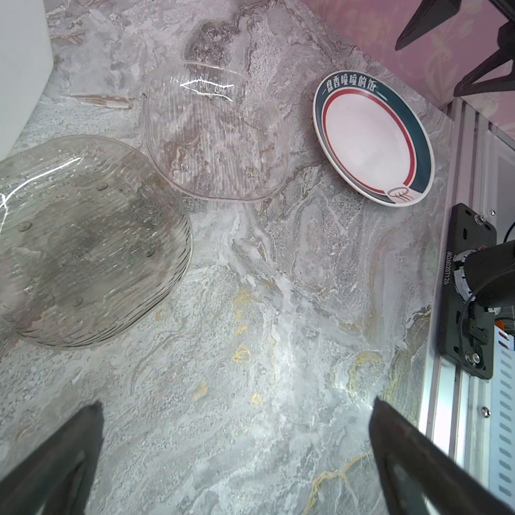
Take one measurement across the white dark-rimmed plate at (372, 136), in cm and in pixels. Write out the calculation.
Physical size ≈ 18.3 cm
Opposite edges: (321, 82), (425, 195)
Apparent size = √((425 − 321)² + (195 − 82)²) = 154 px
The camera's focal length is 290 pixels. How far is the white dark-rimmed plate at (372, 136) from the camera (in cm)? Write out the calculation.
Depth = focal length × physical size / apparent size = 290 × 18.3 / 154 = 34.5 cm
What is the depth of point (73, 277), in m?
0.218
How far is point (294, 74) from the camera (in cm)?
36.8
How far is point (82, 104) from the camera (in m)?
0.261
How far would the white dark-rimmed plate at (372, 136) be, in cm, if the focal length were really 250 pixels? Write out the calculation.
Depth = focal length × physical size / apparent size = 250 × 18.3 / 154 = 29.7 cm
